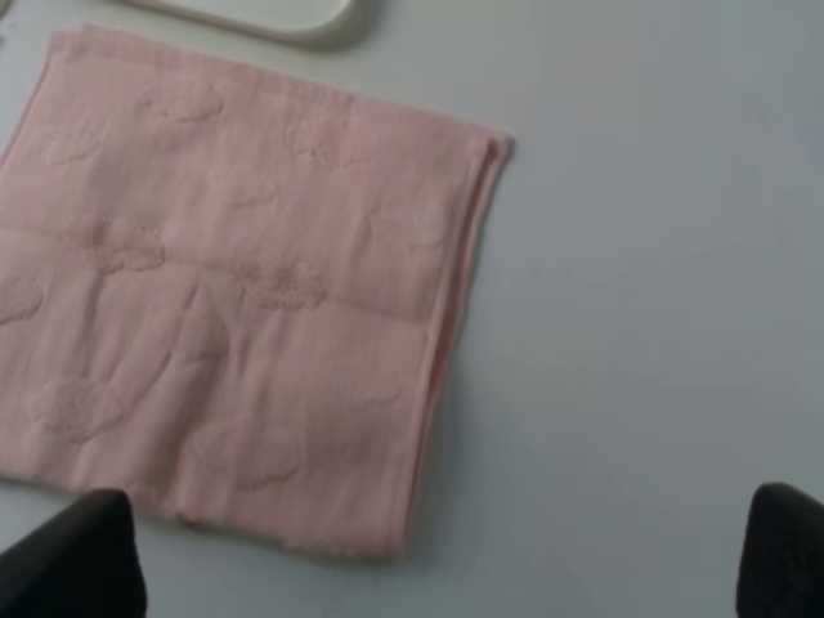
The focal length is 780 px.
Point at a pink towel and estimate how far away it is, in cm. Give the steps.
Pixel: (233, 296)
Edge pixels: (160, 514), (276, 74)
Span in pixels = √((276 − 160)² + (514 − 74)²) = 455 px
Physical span ≈ 23.3 cm
Depth = focal length × physical span ÷ span in pixels = 780 × 23.3 ÷ 455 = 39.9 cm
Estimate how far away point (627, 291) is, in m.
0.401
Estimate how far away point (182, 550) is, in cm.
35.6
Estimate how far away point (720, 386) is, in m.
0.389
